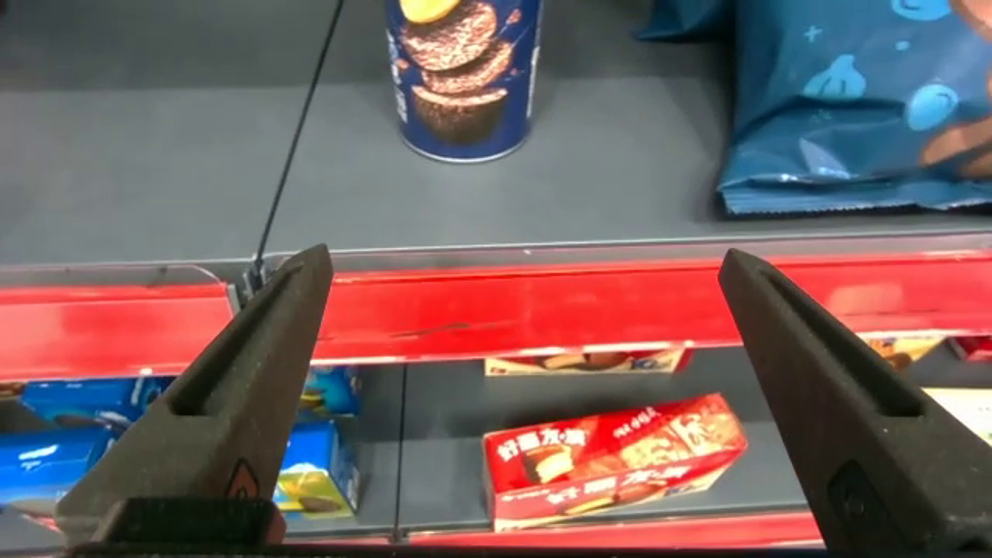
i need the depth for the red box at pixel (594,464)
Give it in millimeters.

453 millimeters

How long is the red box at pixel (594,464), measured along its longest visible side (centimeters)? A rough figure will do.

24 centimeters

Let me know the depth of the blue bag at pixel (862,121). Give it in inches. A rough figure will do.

7 inches

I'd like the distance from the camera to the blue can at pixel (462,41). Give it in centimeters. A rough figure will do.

21 centimeters

